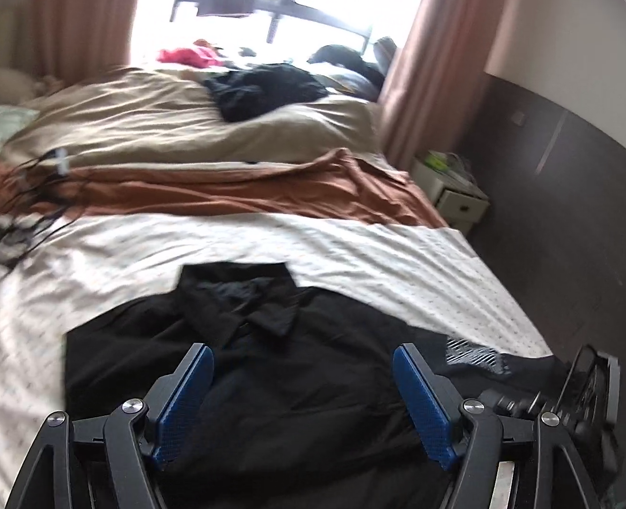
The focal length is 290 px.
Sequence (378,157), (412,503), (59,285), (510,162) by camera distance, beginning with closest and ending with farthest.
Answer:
(412,503) < (59,285) < (378,157) < (510,162)

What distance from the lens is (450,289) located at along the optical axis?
58.8 centimetres

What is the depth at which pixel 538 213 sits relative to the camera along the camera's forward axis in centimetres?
118.0

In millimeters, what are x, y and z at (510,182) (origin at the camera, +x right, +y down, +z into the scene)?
(1117, -419, 1336)

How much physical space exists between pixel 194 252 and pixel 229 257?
2.48 inches

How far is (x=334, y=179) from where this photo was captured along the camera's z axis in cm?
76.8

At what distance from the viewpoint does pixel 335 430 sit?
28.8 centimetres

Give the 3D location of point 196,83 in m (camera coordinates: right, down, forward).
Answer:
(-0.480, -0.730, 1.003)

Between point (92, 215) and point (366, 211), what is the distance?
0.64 m

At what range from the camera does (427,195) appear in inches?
54.56

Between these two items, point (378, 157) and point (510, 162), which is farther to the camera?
point (510, 162)

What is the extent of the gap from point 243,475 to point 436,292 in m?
0.50

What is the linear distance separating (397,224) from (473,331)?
337 millimetres

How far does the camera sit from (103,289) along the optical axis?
1.176 ft

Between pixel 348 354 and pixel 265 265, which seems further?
pixel 265 265

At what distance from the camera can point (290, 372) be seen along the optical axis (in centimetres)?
34.1

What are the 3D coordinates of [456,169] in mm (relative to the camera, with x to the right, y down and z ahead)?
(797, -476, 1432)

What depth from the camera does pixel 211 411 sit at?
0.27 metres

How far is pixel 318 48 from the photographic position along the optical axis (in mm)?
1544

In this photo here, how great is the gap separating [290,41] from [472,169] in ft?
5.18

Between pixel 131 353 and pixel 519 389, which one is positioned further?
pixel 519 389

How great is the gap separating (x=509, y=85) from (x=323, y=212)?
1.59 metres

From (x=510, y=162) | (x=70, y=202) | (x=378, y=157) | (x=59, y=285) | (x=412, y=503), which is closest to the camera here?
(x=412, y=503)
